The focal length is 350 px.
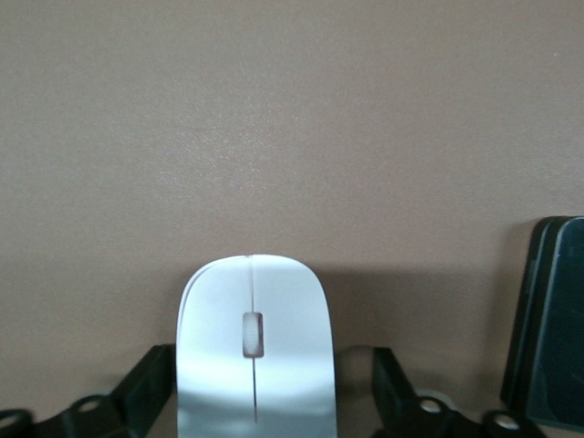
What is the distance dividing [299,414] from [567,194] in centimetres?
14.2

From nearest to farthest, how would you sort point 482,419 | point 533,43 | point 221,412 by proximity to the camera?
point 482,419 < point 221,412 < point 533,43

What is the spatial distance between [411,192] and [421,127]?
2.7 centimetres

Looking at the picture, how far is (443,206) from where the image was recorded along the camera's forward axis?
0.147 metres

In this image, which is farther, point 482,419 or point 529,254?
point 529,254

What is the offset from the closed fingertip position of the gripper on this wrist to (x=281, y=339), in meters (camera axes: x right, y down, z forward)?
(0.005, -0.019, -0.034)

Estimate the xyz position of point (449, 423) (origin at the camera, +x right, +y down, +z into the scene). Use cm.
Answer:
(4.3, 5.7, 9.9)

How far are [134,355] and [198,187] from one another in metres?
0.074

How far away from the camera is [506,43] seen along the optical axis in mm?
147

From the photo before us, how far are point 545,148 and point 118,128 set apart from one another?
0.586 feet

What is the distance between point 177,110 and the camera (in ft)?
0.474

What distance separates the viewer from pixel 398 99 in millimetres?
147

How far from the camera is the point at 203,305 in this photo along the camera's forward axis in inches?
5.22

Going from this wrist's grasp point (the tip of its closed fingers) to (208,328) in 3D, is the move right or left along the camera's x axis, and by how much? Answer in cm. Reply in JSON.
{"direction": "left", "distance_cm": 2.2}

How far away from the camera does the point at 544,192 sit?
148 millimetres

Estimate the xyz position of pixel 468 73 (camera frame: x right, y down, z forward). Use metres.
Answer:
(0.073, -0.063, 0.147)

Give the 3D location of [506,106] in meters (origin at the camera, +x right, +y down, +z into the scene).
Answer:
(0.089, -0.049, 0.148)

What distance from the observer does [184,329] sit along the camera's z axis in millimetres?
132

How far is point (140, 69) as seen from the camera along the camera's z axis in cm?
14.4

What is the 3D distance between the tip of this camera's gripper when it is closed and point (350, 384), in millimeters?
38

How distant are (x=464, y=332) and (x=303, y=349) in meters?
0.071

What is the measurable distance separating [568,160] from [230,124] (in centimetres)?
14.3

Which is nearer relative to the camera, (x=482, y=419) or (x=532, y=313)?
(x=482, y=419)

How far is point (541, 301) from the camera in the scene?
0.138 metres

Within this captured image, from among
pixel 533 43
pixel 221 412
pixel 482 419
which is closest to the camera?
pixel 482 419

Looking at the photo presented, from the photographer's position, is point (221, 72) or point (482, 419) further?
point (221, 72)
